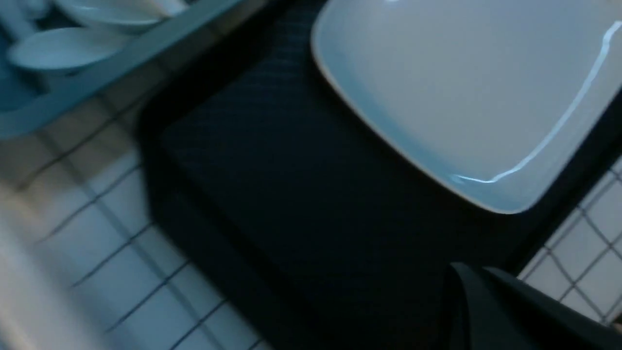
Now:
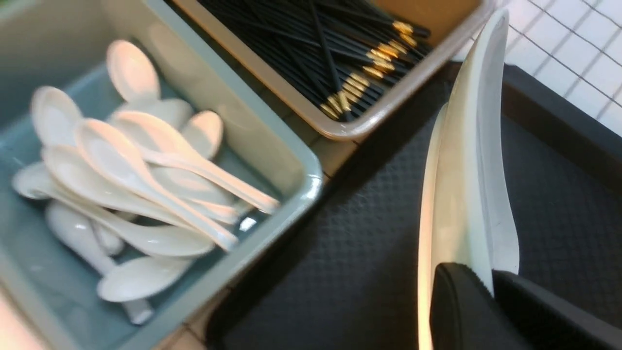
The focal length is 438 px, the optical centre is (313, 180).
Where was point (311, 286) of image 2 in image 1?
[268, 86]
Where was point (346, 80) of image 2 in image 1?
out of view
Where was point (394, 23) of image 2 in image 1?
out of view
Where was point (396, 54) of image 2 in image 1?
out of view
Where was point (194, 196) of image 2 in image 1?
out of view
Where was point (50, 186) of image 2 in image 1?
out of view
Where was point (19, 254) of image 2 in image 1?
out of view
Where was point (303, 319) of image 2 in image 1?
[256, 122]
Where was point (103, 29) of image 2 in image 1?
out of view
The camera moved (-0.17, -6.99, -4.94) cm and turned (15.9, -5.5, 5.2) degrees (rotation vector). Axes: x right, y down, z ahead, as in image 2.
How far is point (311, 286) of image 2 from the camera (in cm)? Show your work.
Match in image 1: (268, 86)
Lens distortion: small
Without the rotation = (268, 86) rotated by (-15.9, 5.5, -5.2) degrees = (308, 212)
Shift in y = 212 − 286 = -74 px
Pixels from centre = 212 − 180 = 32 px
Depth = (focal length × move down − pixels from centre × move ahead) ÷ shift = (438 × (-6.99) − 32 × (-4.94)) ÷ (-74) = (-3061.62 − (-158.08)) ÷ (-74) = -2903.54 ÷ (-74) = 39.2 cm
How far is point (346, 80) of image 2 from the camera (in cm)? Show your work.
Match in image 1: out of view, so can't triangulate
Depth by eye ≈ 46.4 cm
